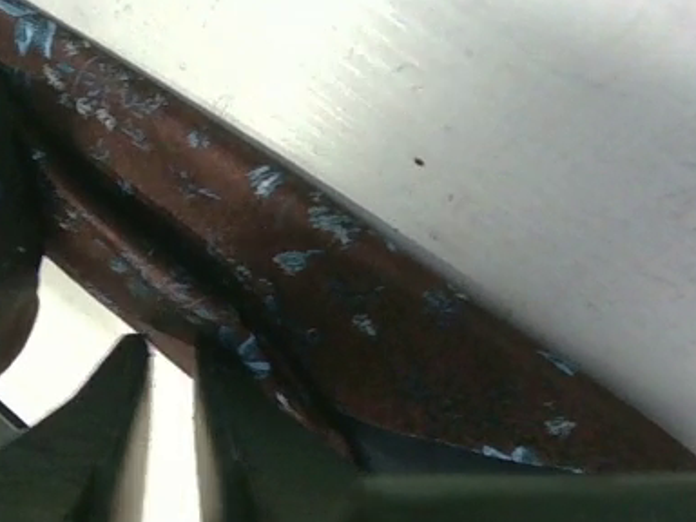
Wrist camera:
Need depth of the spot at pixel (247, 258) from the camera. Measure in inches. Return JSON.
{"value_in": 4.3}
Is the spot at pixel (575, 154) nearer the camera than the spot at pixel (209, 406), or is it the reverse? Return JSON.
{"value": "spot at pixel (575, 154)"}
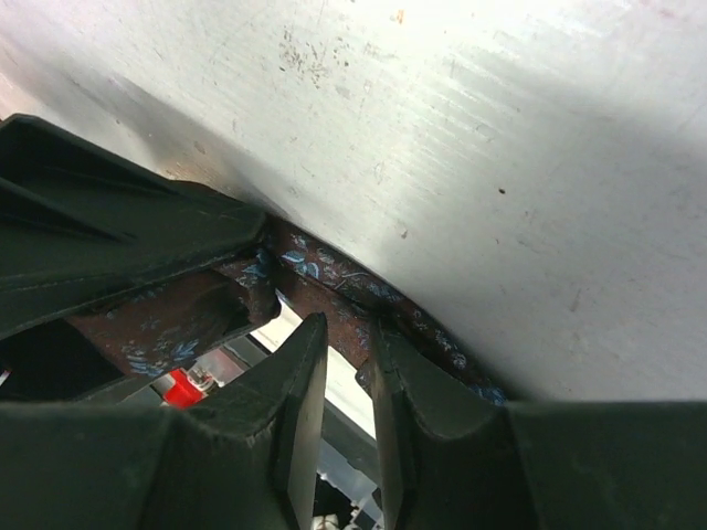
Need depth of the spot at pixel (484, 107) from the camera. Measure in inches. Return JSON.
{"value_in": 2.8}
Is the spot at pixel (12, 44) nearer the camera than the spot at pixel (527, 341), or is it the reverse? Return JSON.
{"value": "spot at pixel (527, 341)"}
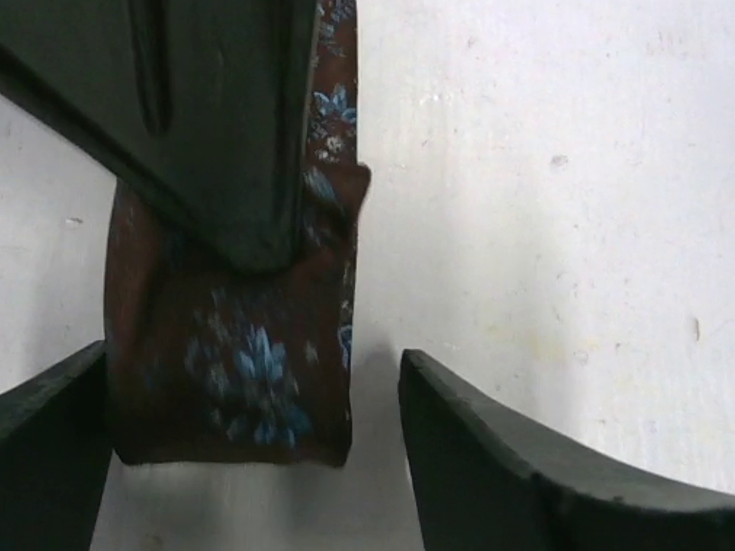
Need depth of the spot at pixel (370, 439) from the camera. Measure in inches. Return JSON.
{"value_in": 6.1}
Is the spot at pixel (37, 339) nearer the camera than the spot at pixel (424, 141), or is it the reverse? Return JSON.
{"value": "spot at pixel (37, 339)"}
